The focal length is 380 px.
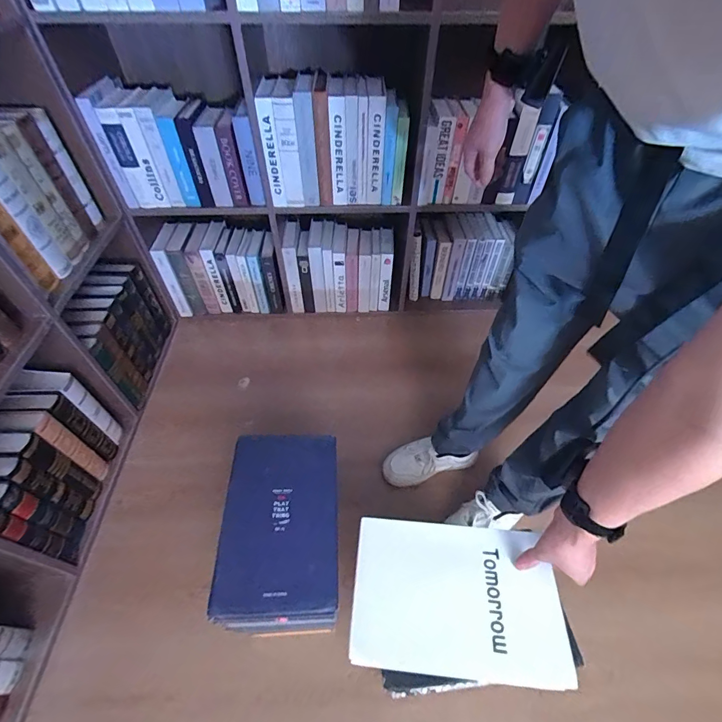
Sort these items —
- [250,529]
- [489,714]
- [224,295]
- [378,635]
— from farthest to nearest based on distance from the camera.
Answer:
1. [224,295]
2. [489,714]
3. [250,529]
4. [378,635]

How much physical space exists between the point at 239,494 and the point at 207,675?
0.445 m

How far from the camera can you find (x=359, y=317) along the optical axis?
4.495ft

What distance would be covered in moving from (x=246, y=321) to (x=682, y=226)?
1.207m

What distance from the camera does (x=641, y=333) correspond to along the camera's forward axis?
1.521ft

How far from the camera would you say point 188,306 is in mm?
1297

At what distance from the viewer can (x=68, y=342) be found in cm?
80.5

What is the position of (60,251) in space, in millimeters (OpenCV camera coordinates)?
(-654, -239, 816)

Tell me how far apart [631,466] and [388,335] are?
1.099 metres

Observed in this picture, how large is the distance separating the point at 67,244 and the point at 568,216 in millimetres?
993

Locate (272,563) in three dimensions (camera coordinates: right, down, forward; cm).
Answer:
(-12.7, 29.2, 54.1)

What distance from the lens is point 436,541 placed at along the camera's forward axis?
540 mm

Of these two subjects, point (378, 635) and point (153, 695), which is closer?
point (378, 635)

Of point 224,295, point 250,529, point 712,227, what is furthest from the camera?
point 224,295

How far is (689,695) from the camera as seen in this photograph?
724 millimetres

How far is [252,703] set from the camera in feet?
2.340

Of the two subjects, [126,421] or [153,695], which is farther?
[126,421]

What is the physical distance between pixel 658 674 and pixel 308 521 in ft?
2.587

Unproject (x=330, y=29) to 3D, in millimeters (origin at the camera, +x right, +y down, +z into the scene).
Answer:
(-82, -886, 1003)

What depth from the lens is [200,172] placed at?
3.148ft

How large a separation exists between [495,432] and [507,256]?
65.8cm

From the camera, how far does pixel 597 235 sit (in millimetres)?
466

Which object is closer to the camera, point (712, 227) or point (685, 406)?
point (685, 406)
